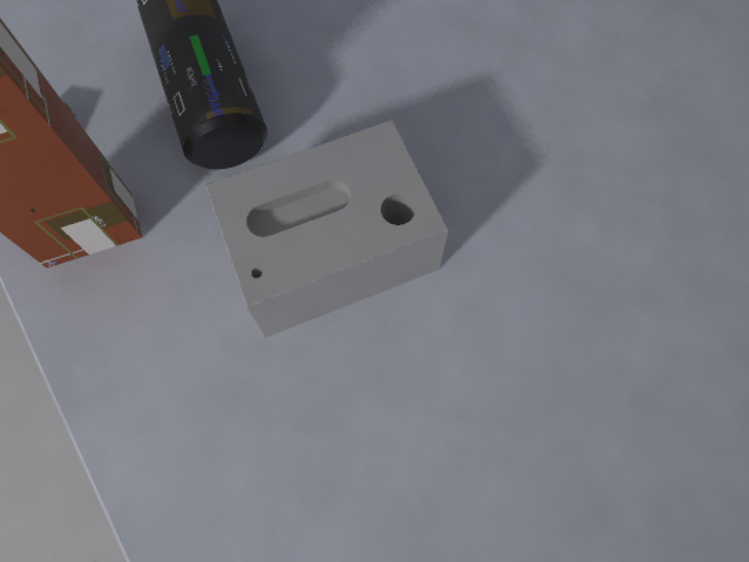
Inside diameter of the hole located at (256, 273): 6 mm
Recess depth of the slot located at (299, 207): 10 mm
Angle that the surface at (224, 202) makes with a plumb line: 90°
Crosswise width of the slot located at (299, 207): 19 mm
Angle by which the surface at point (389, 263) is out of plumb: 0°
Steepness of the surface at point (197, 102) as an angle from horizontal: 17°
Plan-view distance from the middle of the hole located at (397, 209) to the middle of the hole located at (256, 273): 81 mm
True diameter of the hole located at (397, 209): 19 mm
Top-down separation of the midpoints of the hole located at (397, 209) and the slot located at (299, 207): 53 mm
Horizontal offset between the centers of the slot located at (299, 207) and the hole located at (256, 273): 42 mm
